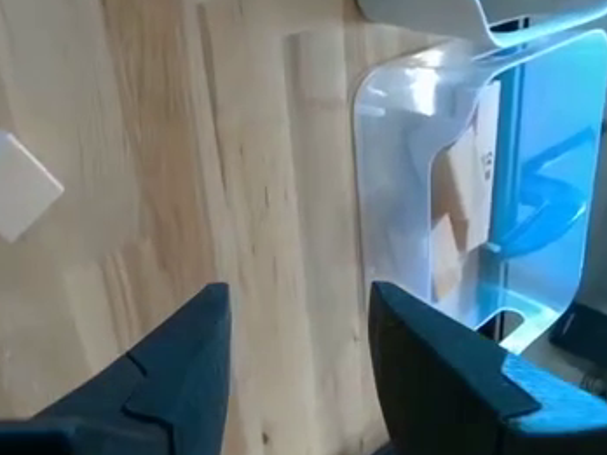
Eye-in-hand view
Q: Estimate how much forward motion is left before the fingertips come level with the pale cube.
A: 10.4 centimetres
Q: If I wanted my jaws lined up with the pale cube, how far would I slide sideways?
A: left 10.4 centimetres
